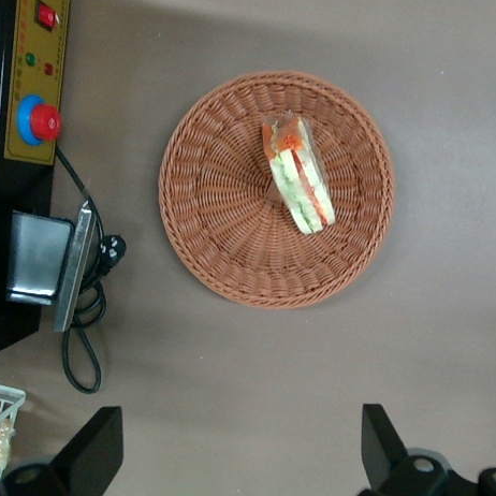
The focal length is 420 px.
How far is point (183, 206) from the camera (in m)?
0.533
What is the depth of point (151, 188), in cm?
55.7
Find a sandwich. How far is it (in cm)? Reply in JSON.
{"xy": [297, 174], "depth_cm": 45.1}
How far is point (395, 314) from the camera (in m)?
0.590
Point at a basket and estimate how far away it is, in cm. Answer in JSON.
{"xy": [210, 195], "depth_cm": 54.9}
